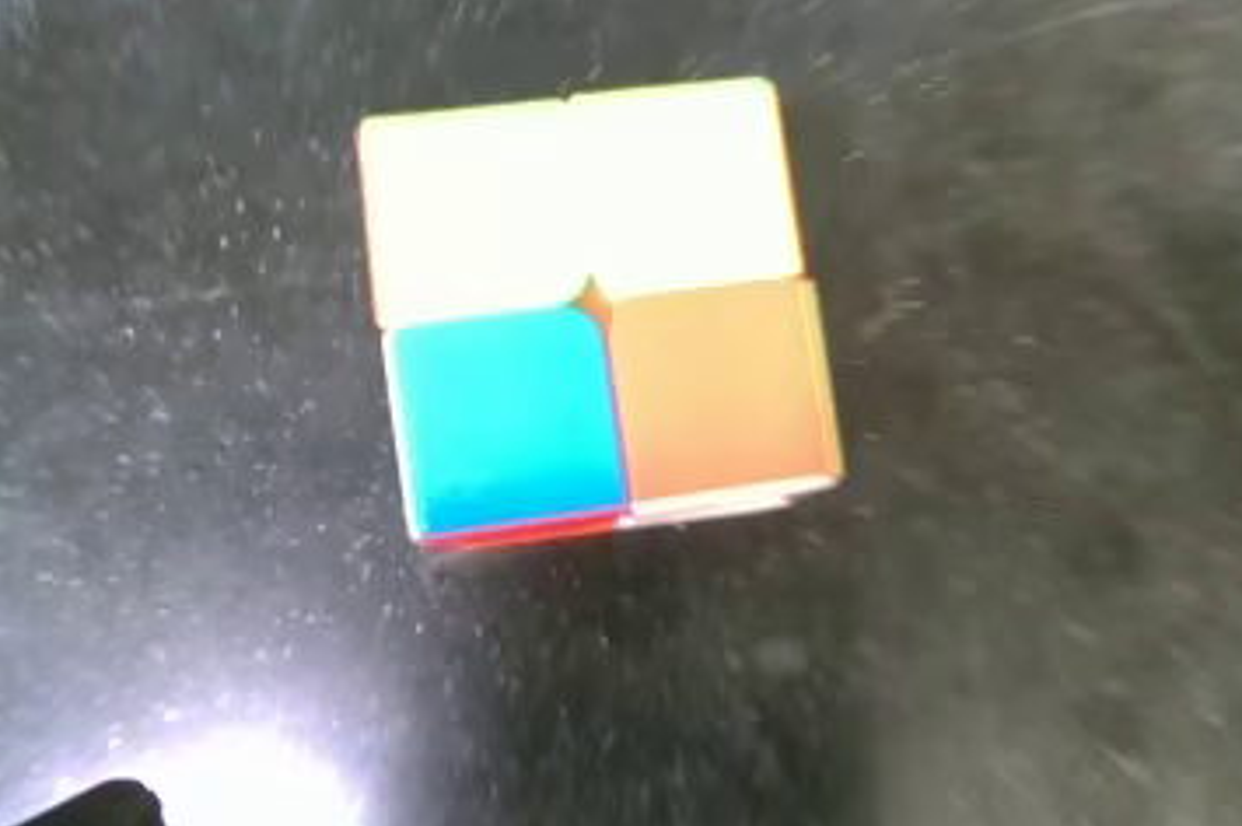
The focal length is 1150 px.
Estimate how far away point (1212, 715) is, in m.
0.188
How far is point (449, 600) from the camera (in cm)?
17.7
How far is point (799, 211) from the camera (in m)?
0.191
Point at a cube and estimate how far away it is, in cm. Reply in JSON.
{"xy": [596, 295], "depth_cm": 14.5}
